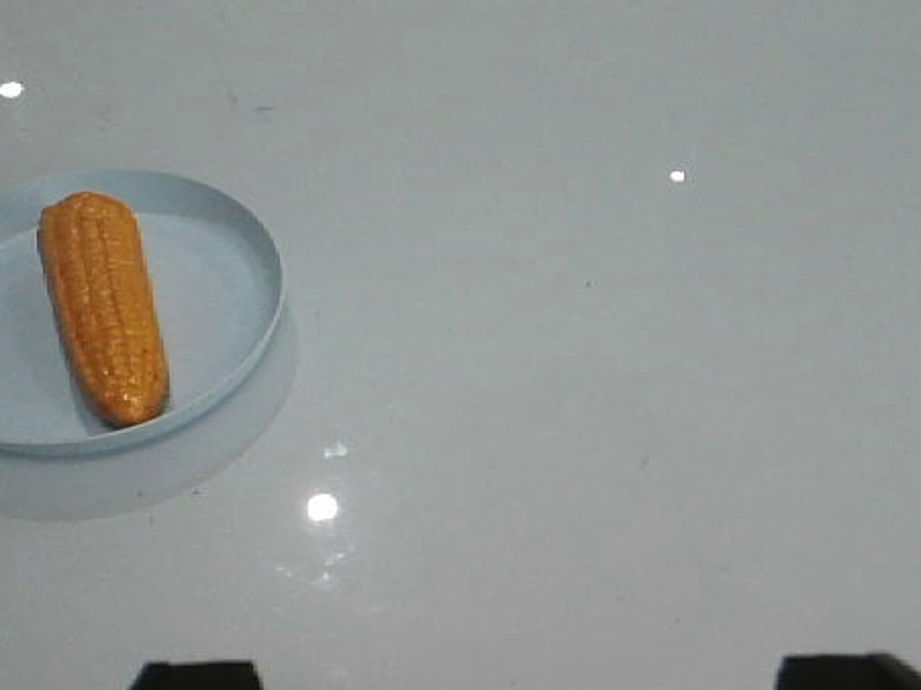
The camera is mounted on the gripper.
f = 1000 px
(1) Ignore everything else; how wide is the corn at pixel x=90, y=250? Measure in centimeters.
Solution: To fit around the corn at pixel x=90, y=250, the fingers should spread 4.1cm.
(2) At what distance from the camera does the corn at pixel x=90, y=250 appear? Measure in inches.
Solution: In camera coordinates, the corn at pixel x=90, y=250 has a depth of 18.5in.
